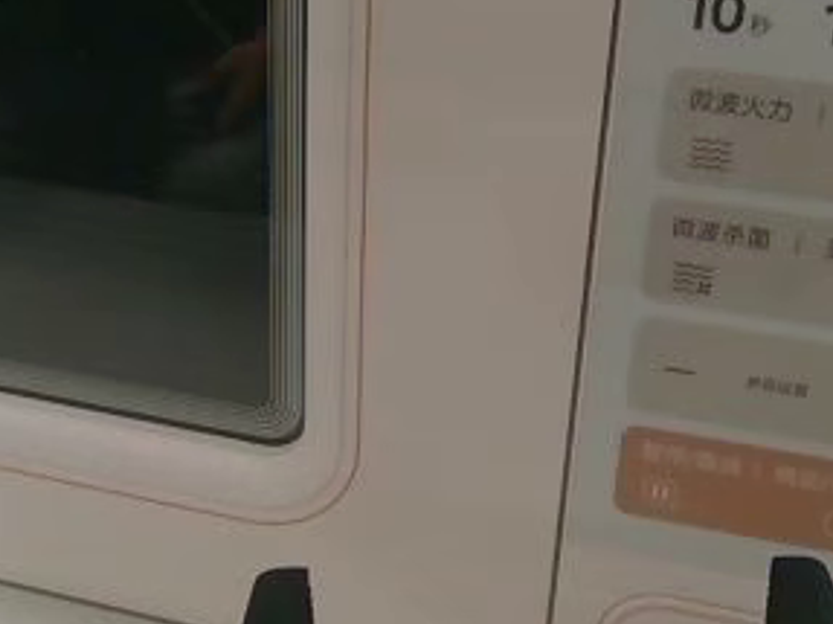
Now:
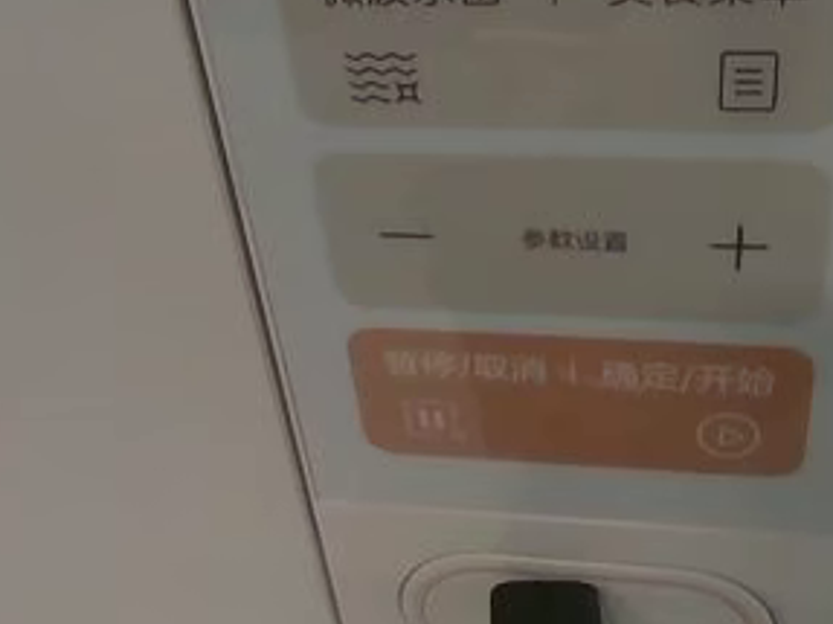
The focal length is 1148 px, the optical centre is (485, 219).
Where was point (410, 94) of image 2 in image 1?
[705, 290]
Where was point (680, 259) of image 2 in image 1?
out of view
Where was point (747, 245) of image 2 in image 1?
out of view
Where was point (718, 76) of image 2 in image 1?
out of view
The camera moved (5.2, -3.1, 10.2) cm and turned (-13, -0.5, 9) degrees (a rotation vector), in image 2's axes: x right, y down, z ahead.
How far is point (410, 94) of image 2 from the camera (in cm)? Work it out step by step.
Same point in image 1: (705, 290)
Lens distortion: small
Corrected for the turn = (705, 290) rotated by (13, 0.5, -9) degrees = (707, -8)
Shift in x = 707 - 410 = 297 px
Pixels from centre = 707 - 485 = 222 px
Depth = (focal length × move right - pixels from centre × move ahead) / shift = (1148 × 5.2 - 222 × 10.2) / 297 = (5969.6 - 2264.4) / 297 = 3705.2 / 297 = 12.5 cm
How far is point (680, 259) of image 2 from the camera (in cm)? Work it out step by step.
Same point in image 1: out of view, so can't triangulate
Depth ≈ 13.2 cm
